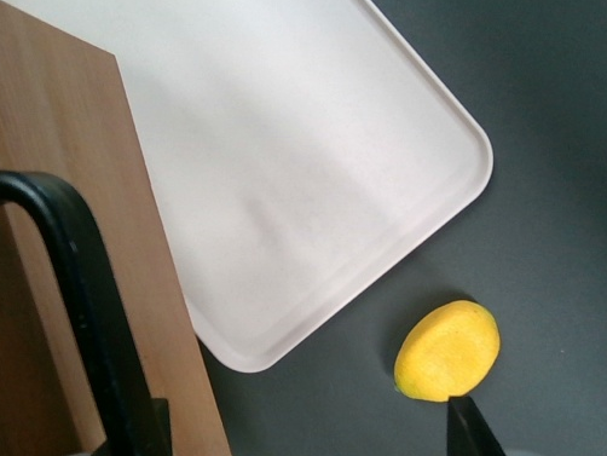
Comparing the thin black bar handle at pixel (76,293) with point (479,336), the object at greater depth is point (479,336).
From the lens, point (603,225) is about thirty-two centimetres away.
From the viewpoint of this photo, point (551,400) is thirty-four centimetres away.
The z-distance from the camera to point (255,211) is thirty-seven centimetres.
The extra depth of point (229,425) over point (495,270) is six centimetres.
